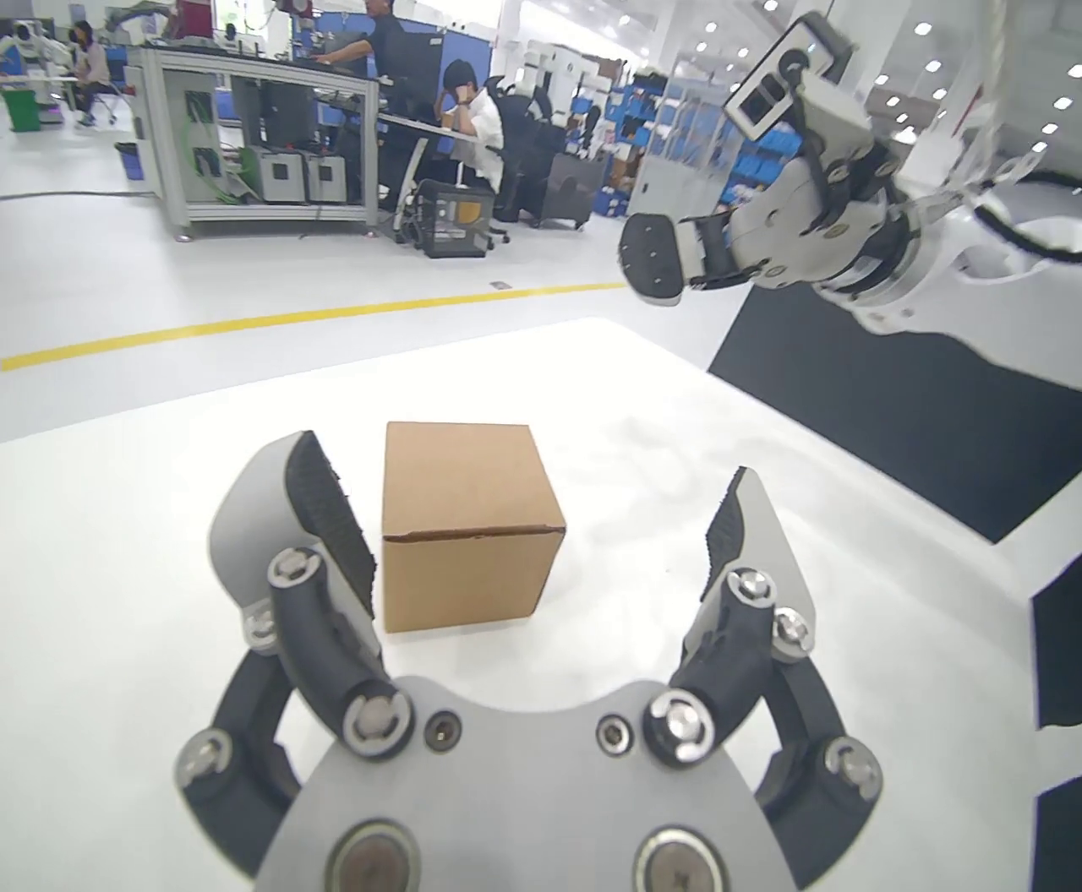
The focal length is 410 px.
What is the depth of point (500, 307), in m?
2.324
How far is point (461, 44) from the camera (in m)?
4.272
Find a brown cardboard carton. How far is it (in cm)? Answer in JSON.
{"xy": [475, 528], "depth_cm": 17.4}
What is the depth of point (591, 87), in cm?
396.8
